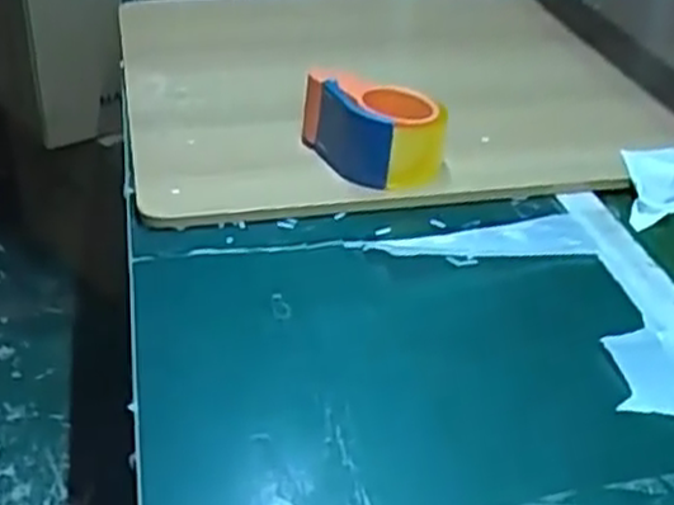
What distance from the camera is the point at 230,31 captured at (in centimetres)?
123.3

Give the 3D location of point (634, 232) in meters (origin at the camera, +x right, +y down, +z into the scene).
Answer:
(0.276, -0.018, 0.847)

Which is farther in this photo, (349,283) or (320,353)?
(349,283)

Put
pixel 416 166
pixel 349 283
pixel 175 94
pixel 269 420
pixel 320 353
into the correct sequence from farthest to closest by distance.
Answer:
pixel 175 94 → pixel 416 166 → pixel 349 283 → pixel 320 353 → pixel 269 420

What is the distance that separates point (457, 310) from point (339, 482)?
217 millimetres

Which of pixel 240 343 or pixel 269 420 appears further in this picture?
pixel 240 343

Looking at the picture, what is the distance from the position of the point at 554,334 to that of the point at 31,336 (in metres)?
1.401

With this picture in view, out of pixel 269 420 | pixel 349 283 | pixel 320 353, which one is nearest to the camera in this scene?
pixel 269 420

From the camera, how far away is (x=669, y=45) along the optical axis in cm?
129.7

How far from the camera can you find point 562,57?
1144mm

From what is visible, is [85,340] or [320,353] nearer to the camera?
[320,353]

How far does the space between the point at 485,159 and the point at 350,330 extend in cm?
31.5

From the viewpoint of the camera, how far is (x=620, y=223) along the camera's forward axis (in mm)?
856

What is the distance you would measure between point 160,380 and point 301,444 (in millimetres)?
129

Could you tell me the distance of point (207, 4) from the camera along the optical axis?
131.6cm

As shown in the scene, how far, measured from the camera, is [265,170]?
0.897 metres

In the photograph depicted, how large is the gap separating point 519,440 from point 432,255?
8.98 inches

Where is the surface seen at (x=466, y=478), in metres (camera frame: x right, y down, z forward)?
(0.082, 0.143, 0.576)

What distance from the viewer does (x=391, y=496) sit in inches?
22.32

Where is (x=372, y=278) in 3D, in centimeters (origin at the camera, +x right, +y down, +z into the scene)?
(3.0, 2.2, 76.6)

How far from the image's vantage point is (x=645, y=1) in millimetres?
1424

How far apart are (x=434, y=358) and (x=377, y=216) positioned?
0.682 feet

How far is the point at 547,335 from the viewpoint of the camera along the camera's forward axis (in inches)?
27.68
